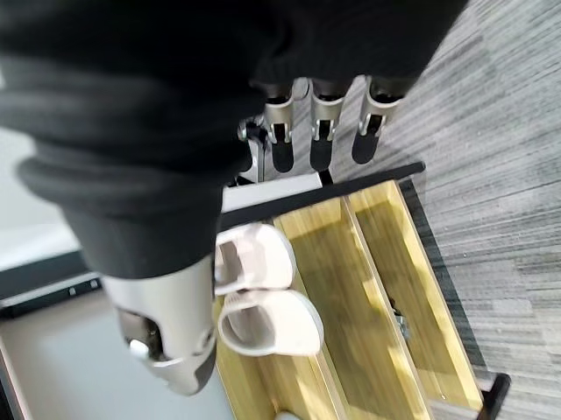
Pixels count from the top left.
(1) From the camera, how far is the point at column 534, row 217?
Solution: About 50.6 cm
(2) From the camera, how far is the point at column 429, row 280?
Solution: About 58.9 cm
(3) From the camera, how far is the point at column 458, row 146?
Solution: About 57.3 cm
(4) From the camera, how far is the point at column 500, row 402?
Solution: About 55.4 cm
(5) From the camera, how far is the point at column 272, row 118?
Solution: About 13.0 cm
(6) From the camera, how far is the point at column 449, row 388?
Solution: About 60.8 cm
